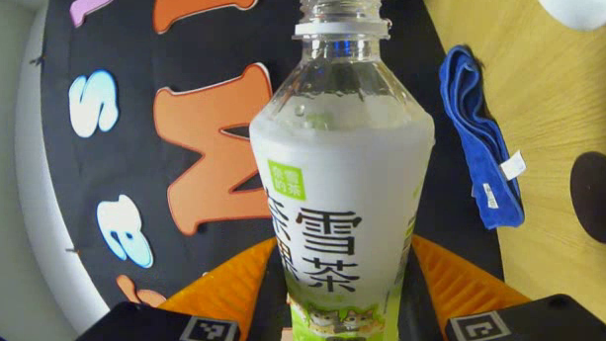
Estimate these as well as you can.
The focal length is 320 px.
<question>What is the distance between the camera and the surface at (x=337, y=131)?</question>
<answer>about 8.2 cm</answer>
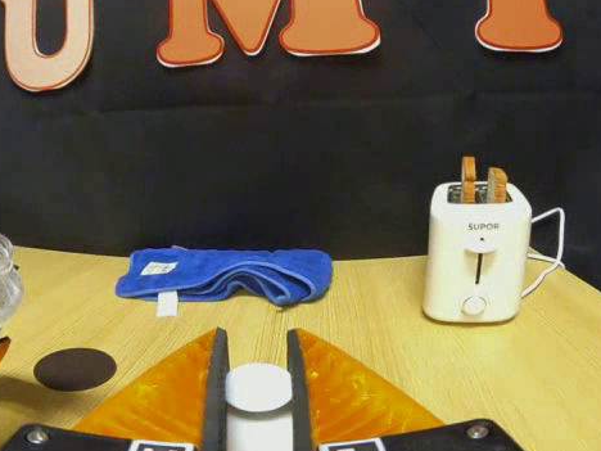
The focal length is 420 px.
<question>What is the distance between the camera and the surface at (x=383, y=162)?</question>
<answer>about 62.6 cm</answer>
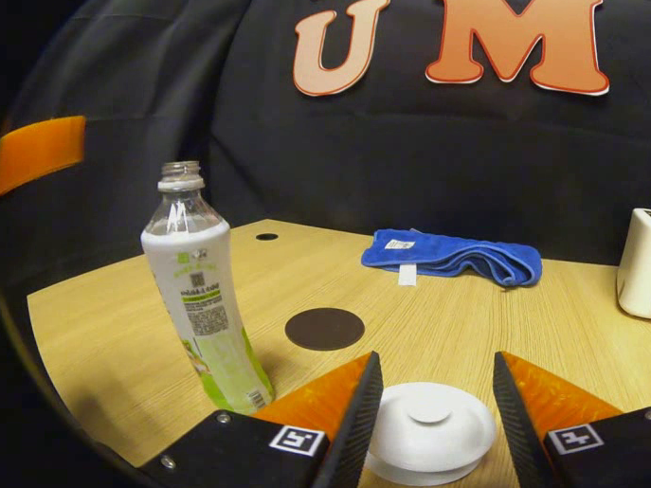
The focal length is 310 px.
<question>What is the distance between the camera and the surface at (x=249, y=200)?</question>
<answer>about 95.7 cm</answer>
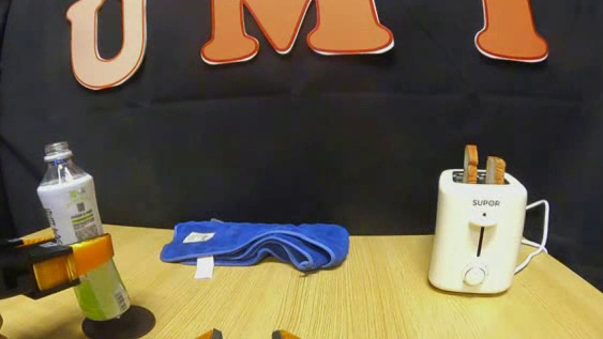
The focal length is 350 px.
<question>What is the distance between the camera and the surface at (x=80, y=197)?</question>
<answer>about 25.0 cm</answer>
